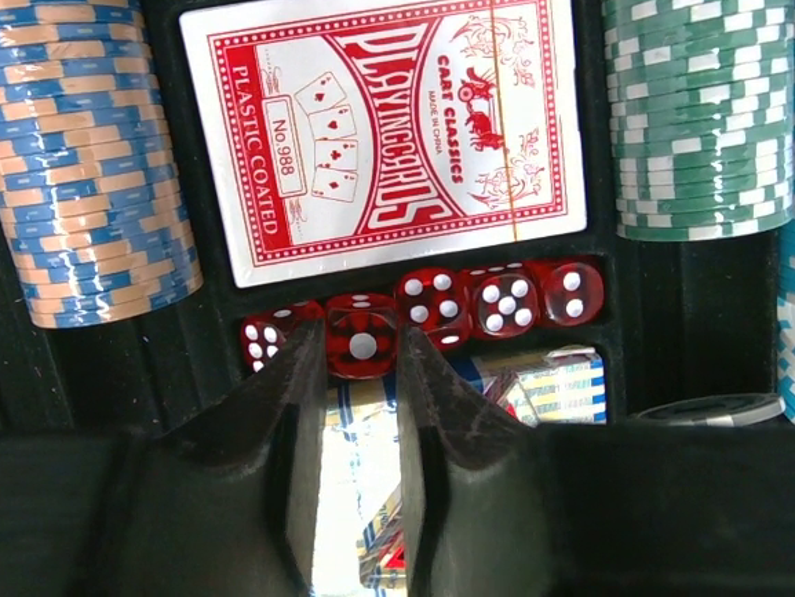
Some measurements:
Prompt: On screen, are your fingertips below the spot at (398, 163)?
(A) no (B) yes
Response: (B)

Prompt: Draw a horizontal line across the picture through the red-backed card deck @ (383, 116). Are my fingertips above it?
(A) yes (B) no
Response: (B)

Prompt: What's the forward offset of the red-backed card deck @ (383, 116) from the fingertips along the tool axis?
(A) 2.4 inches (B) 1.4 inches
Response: (B)

